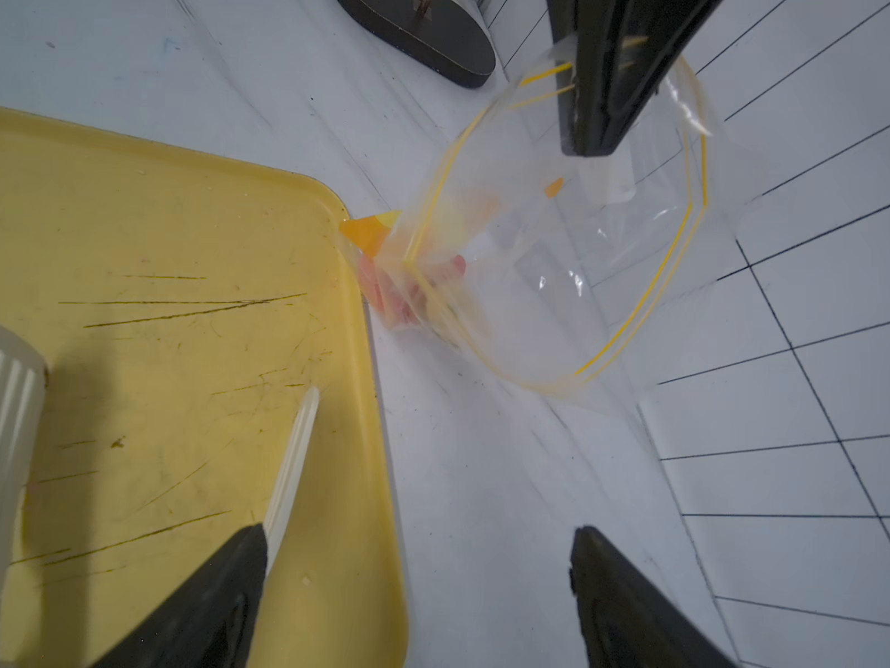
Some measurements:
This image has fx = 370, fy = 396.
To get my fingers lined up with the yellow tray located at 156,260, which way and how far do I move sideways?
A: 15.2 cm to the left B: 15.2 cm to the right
A
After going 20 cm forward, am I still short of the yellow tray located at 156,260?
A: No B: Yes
A
